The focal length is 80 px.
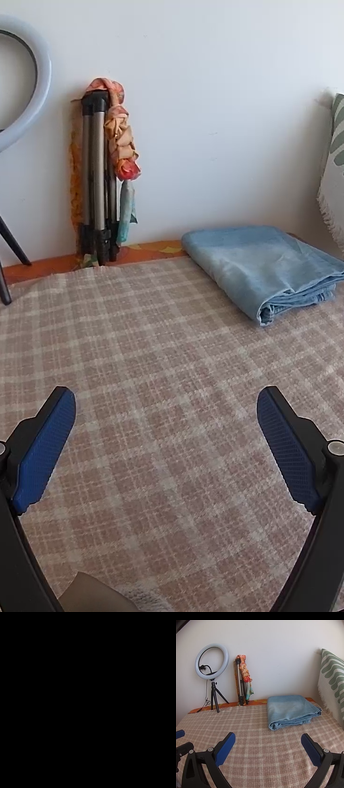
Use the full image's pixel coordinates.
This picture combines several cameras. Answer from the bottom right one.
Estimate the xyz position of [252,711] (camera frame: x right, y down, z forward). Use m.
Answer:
(-0.042, 0.044, 0.451)

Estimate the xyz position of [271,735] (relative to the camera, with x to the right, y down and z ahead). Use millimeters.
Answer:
(44, 123, 292)

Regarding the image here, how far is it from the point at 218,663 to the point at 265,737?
53.5cm

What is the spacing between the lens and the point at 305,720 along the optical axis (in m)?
0.31

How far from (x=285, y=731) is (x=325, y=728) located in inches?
8.09

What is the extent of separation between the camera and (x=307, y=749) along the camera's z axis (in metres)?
0.07

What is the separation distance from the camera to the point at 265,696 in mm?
580

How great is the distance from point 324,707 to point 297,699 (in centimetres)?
20.8

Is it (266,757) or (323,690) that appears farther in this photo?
(323,690)

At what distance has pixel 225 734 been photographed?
0.31 metres

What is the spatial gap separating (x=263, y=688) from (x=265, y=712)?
0.643 feet

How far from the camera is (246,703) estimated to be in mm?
543

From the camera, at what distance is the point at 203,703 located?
586 mm

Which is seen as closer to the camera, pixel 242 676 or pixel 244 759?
pixel 244 759

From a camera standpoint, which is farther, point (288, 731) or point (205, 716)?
point (205, 716)

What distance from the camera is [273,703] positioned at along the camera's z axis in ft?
1.45

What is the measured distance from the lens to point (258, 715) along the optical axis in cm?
41.3
